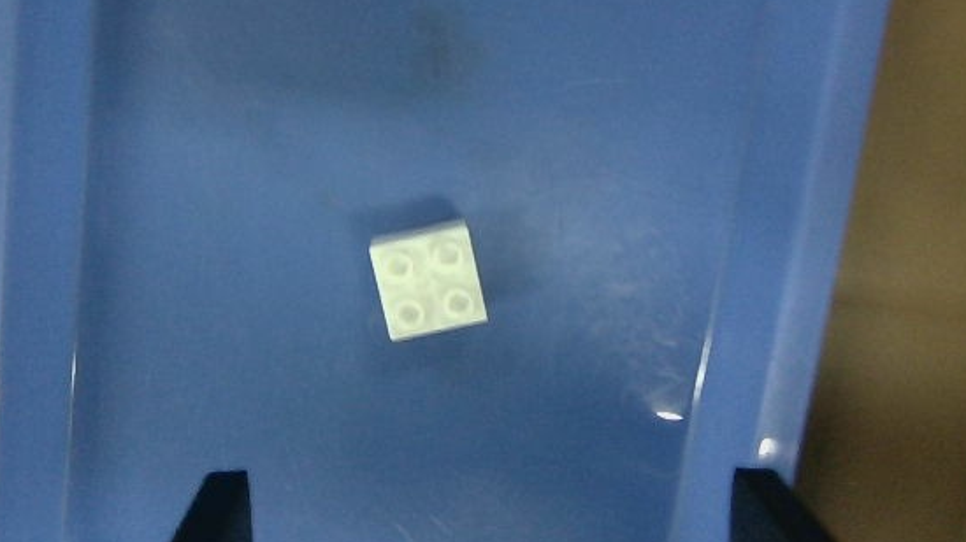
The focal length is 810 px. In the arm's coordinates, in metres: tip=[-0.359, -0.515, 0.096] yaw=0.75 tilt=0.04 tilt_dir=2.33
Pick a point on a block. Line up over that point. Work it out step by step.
Block: at (424, 267)
Going straight down, the gripper lands at: (470, 332)
Offset right in the image: about -0.015 m
Offset up in the image: about 0.026 m
Image right, in the arm's axes = (cos(yaw), sin(yaw)) = (cos(0.75), sin(0.75)) = (0.732, 0.682)
Image up, in the arm's axes = (-sin(yaw), cos(yaw)) = (-0.682, 0.732)
Move = offset right * image right + offset up * image up = -0.015 * (0.732, 0.682) + 0.026 * (-0.682, 0.732) = (-0.029, 0.009) m
New position = tip + move = (-0.359, -0.515) + (-0.029, 0.009) = (-0.388, -0.506) m
Length of the move = sqrt((-0.029)^2 + 0.009^2) = 0.030 m
Lined up to begin with (within 0.02 m)? 0.030 >= 0.02, so no
